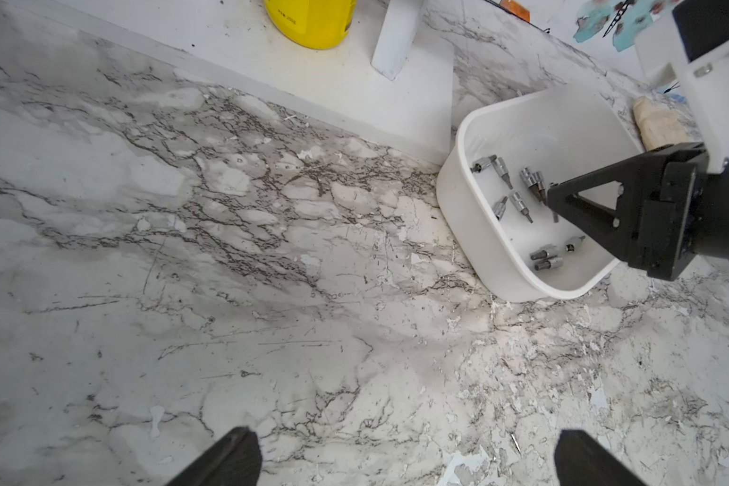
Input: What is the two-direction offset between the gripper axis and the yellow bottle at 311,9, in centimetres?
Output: left 7.3, up 14.2
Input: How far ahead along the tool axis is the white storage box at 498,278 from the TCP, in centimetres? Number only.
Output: 16.4
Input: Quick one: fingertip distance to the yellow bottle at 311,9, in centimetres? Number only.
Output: 28.8
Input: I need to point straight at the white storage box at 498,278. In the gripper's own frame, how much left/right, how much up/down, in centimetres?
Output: right 7.6, down 3.9
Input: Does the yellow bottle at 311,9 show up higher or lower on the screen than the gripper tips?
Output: higher
